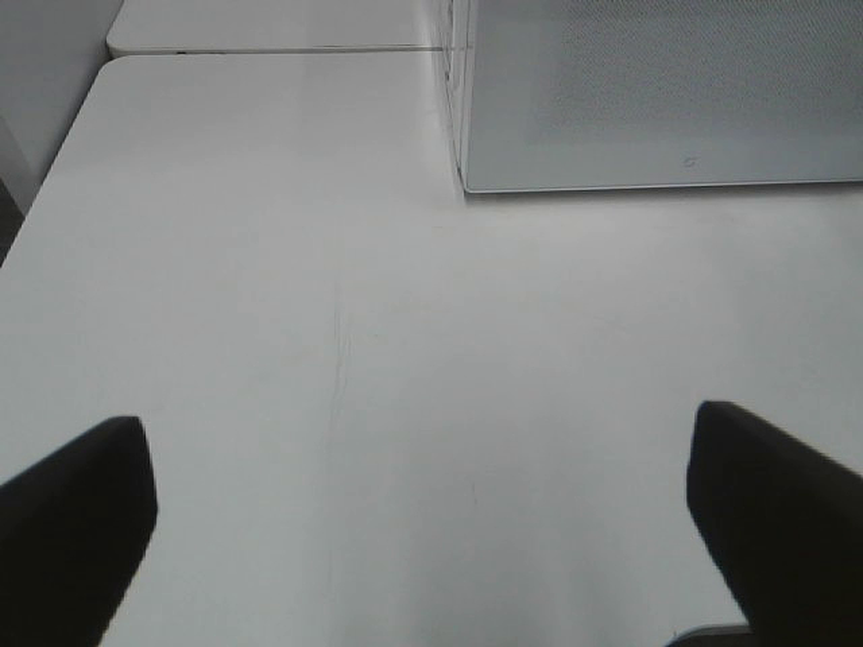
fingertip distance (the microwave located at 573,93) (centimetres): 42.1
